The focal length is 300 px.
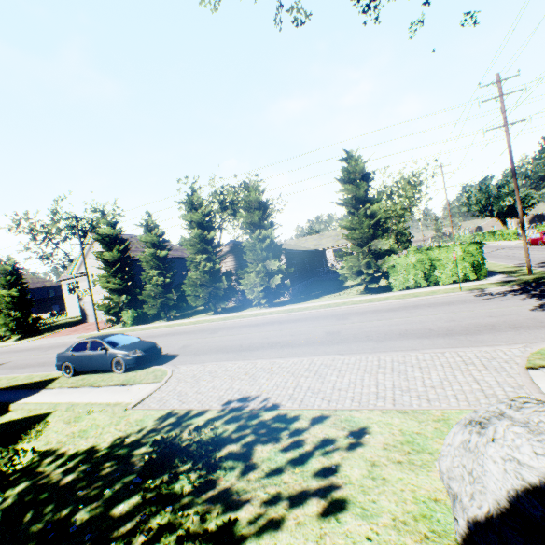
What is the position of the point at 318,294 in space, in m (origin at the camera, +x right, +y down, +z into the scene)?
(4.42, 2.10, 28.32)

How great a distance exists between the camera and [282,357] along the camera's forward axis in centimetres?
1093

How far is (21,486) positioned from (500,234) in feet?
245

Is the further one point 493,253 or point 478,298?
point 493,253

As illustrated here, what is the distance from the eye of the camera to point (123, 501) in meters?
4.99

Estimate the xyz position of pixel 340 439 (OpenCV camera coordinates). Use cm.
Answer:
(126, 310, 552)

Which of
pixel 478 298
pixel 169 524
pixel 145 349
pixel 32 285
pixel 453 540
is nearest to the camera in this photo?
pixel 453 540

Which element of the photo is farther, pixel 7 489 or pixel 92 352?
pixel 92 352

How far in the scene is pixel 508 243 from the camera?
4996 cm

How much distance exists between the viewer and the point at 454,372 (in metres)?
7.11

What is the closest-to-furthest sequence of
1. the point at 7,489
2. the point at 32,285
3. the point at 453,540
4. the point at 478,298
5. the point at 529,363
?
the point at 453,540
the point at 7,489
the point at 529,363
the point at 478,298
the point at 32,285

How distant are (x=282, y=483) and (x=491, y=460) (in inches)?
117

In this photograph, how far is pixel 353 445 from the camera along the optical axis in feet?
17.2

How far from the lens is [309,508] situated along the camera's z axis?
13.5 feet

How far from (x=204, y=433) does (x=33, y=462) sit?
4011mm

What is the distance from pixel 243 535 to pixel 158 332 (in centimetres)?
2105

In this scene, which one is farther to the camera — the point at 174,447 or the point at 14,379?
the point at 14,379

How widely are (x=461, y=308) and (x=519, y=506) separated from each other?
39.6ft

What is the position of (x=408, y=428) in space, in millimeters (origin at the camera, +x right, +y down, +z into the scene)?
(2496, 2871, 5422)

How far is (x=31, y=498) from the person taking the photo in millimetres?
5649

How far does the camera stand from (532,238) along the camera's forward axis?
36.3 meters

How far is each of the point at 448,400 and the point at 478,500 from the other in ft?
10.9

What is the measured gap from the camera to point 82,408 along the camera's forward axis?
956 cm
